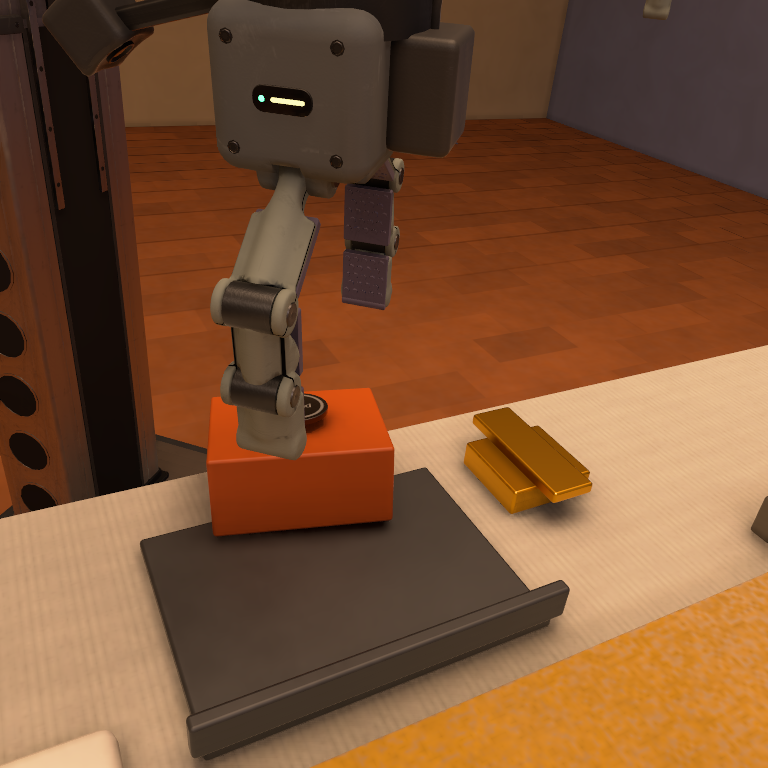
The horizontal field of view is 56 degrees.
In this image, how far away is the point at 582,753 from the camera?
283mm

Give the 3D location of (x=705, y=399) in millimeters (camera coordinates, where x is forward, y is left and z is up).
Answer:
(585, -260, -13)

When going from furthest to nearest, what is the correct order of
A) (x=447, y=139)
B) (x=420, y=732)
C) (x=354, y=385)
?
(x=354, y=385) > (x=420, y=732) > (x=447, y=139)

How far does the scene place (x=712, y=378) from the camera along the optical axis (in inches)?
24.28

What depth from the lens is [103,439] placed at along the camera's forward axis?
1.011 m

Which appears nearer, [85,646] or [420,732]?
[420,732]

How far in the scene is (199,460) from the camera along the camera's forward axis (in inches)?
48.88

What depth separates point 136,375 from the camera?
105.4cm

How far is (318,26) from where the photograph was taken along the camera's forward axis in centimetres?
20.1

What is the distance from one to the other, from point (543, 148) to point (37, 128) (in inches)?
166.10

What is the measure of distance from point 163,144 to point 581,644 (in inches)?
157.87

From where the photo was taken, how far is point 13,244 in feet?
2.584

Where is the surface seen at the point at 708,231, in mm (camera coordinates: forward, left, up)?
(3390, -1521, 715)

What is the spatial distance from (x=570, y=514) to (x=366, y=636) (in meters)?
0.166

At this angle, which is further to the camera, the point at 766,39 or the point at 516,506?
the point at 766,39

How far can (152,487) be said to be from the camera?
439 millimetres

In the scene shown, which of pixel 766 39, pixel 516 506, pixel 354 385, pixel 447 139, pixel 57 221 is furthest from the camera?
pixel 766 39

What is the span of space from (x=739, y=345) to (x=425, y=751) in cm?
240.7

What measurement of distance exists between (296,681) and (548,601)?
0.427ft

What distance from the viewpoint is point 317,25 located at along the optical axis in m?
0.201

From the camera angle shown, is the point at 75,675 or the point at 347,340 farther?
the point at 347,340

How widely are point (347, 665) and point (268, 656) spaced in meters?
0.045

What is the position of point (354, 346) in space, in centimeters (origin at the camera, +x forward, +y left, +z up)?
(215.0, 8.8, 11.2)
